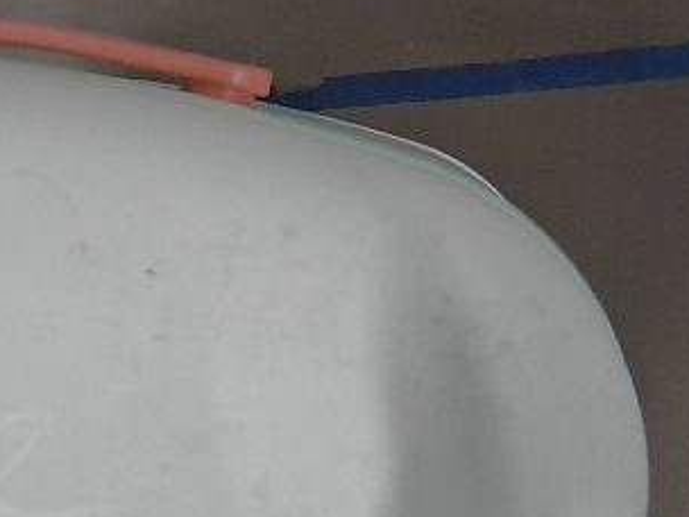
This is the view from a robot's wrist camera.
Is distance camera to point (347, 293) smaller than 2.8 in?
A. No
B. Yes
A. No
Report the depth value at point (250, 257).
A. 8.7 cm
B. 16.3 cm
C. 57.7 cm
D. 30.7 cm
B. 16.3 cm
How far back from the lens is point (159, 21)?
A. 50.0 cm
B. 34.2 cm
B. 34.2 cm
